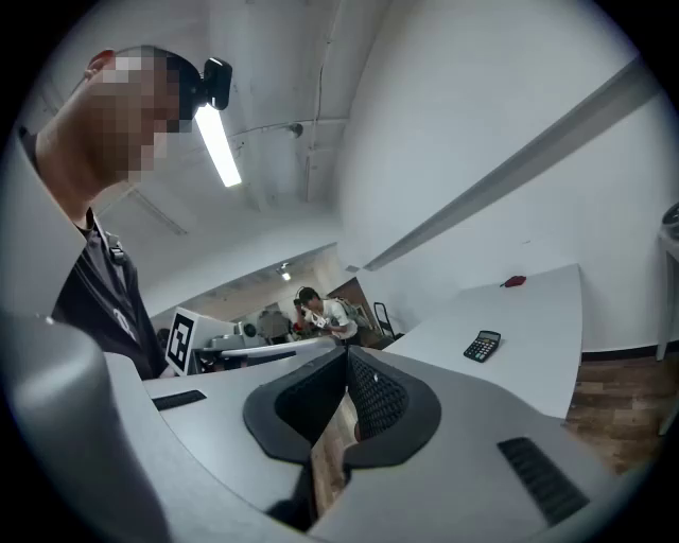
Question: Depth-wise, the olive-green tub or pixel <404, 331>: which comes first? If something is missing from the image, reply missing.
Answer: missing

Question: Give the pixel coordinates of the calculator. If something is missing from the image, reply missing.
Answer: <483, 347>

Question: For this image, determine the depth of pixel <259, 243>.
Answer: 215 cm

